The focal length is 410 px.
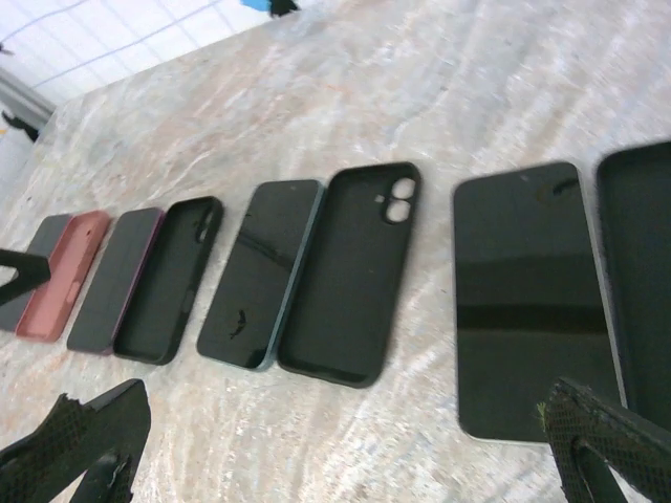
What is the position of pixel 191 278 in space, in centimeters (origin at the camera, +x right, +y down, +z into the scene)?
(-12.3, 2.2, 34.0)

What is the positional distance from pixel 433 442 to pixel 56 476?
0.579 ft

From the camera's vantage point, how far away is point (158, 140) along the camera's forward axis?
49.2 centimetres

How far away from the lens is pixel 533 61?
0.279m

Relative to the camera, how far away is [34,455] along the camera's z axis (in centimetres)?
6.2

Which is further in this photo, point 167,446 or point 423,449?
point 167,446

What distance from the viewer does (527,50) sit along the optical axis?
285 mm

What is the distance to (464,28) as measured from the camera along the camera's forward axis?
32.6 centimetres

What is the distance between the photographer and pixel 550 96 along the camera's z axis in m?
0.260

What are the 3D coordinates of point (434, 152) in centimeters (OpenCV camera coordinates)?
(6.6, -6.9, 28.5)

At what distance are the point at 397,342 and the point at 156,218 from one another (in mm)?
276

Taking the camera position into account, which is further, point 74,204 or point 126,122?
point 126,122

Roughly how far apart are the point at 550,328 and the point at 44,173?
2.381 ft

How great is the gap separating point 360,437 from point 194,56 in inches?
21.27

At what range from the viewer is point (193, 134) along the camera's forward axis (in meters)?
0.458

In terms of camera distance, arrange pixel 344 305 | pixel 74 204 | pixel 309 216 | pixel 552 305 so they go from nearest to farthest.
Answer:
1. pixel 552 305
2. pixel 344 305
3. pixel 309 216
4. pixel 74 204

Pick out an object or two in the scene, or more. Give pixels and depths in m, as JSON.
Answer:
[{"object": "pink case", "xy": [63, 272], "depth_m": 0.451}, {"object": "purple-edged phone", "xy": [115, 278], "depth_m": 0.387}, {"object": "bare phone", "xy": [529, 299], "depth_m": 0.203}, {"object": "empty case", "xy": [351, 272], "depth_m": 0.271}]

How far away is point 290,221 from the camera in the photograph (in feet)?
1.005
